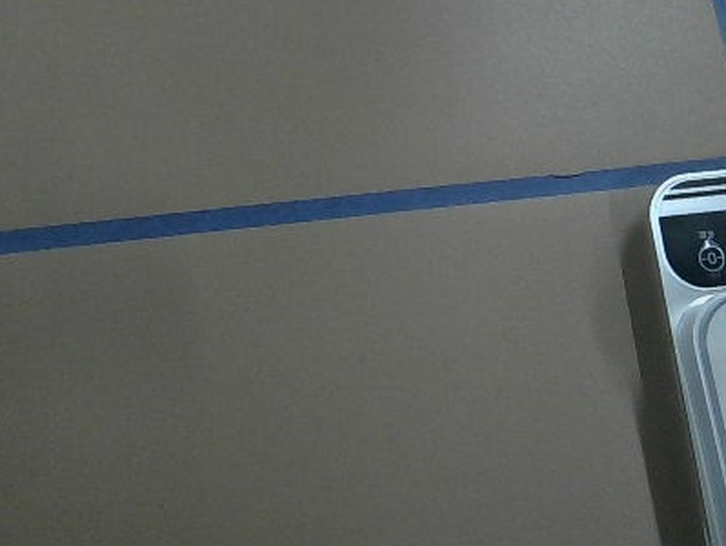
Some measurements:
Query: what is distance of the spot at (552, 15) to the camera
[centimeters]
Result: 39.5
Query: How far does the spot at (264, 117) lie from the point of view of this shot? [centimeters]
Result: 38.0
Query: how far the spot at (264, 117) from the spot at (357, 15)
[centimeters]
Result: 6.6
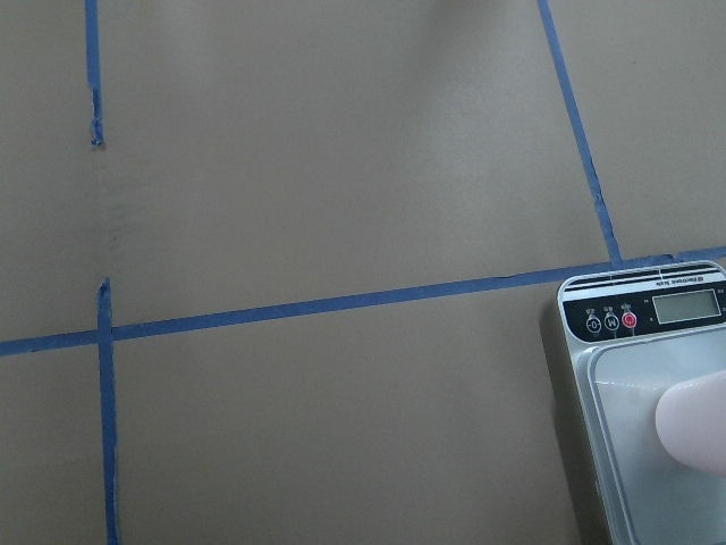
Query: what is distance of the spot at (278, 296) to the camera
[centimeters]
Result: 39.7
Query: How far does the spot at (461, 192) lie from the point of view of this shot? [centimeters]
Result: 43.3
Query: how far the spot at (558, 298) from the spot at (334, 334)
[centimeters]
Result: 17.2
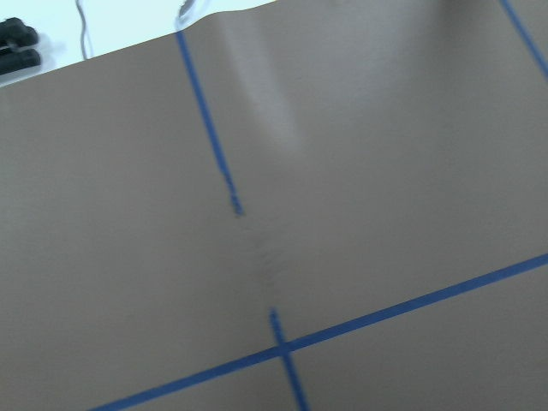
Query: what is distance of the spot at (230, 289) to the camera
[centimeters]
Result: 42.0
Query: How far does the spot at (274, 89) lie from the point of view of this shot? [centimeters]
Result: 47.7
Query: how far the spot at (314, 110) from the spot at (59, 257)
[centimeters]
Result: 33.3
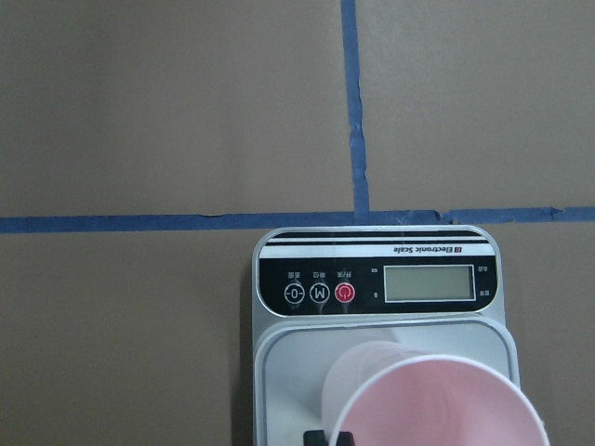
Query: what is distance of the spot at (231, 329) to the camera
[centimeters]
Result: 26.3
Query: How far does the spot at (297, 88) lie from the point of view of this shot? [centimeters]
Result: 28.4
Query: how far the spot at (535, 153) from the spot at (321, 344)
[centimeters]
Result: 19.3
